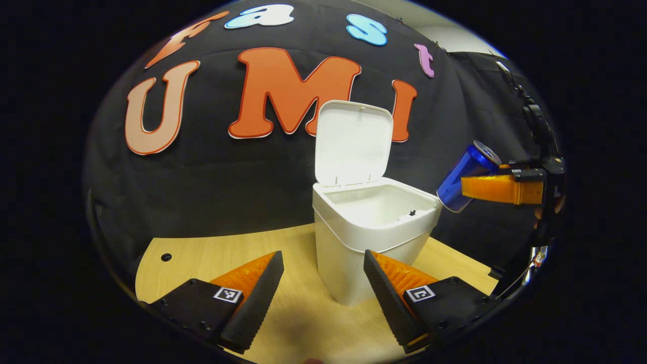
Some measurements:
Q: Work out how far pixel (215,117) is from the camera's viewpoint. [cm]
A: 30.3 cm.
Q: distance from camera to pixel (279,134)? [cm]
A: 40.7 cm from the camera.
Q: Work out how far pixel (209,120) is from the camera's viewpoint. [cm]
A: 29.7 cm from the camera.
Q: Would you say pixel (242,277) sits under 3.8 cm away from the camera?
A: No.
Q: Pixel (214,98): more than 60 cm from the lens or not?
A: No.
